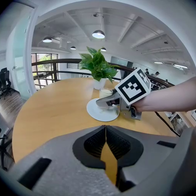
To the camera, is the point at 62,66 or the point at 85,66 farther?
the point at 62,66

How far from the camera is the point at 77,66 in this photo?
17.920 feet

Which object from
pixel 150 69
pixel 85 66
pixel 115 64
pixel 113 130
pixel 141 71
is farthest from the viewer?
pixel 150 69

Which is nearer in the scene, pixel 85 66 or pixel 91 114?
pixel 91 114

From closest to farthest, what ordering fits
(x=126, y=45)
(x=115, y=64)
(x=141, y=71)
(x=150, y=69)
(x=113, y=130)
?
(x=113, y=130) → (x=141, y=71) → (x=115, y=64) → (x=126, y=45) → (x=150, y=69)

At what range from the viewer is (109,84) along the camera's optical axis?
0.58 meters

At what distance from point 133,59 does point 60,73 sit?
24.318 feet

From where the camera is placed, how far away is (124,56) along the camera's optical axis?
183.47 inches

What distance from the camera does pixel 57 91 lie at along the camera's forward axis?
0.36 m

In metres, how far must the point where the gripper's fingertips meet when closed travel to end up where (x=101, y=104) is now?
0.11

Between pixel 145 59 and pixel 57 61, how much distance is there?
753.6 centimetres

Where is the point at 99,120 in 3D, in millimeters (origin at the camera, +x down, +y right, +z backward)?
(84, 4, -209)

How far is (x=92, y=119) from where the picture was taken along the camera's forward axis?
215 mm

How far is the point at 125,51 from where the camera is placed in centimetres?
435.1

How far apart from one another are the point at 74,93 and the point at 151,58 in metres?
8.01

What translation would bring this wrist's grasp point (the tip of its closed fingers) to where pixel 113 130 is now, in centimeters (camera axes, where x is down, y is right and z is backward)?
(-0.1, 0.0, 2.7)

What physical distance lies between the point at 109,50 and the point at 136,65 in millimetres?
3301

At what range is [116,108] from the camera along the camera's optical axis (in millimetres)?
272

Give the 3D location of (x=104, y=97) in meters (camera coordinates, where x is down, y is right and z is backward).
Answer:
(-0.004, 0.027, -0.221)

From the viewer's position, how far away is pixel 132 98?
0.13 metres

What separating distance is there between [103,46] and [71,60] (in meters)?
5.63

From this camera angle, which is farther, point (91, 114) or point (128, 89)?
point (91, 114)

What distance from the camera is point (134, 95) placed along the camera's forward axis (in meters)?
0.12

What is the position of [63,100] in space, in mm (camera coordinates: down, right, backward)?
(15, -180, -286)

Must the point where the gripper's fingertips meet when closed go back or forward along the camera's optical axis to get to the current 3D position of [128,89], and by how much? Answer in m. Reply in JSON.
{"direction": "forward", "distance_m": 0.020}

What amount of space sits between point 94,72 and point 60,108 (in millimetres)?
271

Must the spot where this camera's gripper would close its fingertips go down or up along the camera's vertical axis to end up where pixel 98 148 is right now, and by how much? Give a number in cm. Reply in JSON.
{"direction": "down", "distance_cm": 3.2}
